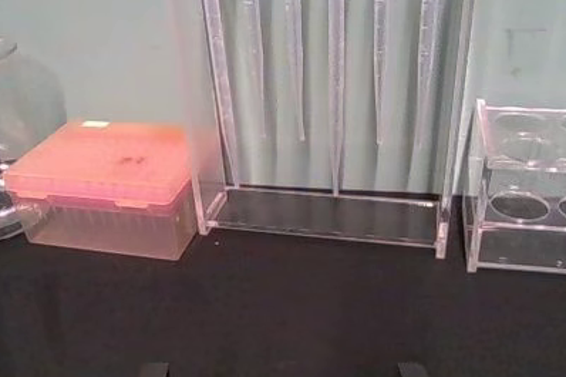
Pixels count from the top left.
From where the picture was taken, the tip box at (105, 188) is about 334 millimeters away.
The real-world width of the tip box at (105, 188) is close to 118 millimeters.
